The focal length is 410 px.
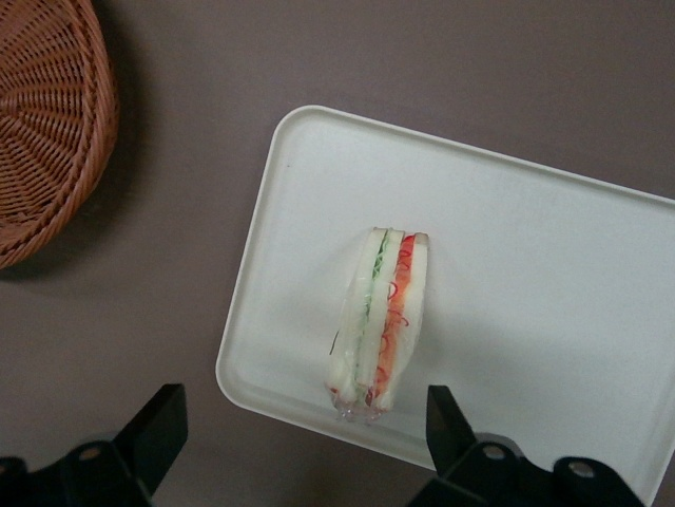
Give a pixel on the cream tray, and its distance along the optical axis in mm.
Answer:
[528,264], 330 mm

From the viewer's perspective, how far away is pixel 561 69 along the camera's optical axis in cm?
31.4

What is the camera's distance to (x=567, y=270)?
0.327 metres

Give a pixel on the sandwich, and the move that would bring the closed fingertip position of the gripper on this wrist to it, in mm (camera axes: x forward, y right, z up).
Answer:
(383, 320), offset (123, 42, 10)

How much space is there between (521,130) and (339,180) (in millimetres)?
150

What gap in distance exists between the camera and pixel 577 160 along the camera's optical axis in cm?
31.9

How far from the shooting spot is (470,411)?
0.347 metres

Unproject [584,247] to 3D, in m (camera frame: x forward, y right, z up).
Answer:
(0.324, 0.195, 0.009)

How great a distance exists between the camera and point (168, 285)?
0.369 metres

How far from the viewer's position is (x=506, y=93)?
1.051ft

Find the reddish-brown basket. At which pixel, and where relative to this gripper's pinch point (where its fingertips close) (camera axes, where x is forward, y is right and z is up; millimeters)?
(42, 127), offset (184, -242, 165)

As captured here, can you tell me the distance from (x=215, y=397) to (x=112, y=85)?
0.272m

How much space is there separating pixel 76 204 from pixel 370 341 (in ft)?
0.803

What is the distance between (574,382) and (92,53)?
0.452m

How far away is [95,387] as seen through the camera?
1.272ft

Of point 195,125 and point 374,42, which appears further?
point 195,125

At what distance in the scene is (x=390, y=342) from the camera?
0.921 ft

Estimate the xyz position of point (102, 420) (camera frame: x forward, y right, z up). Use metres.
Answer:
(0.390, -0.228, -0.155)

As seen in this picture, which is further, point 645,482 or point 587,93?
point 645,482

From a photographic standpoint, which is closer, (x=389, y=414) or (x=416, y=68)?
(x=416, y=68)
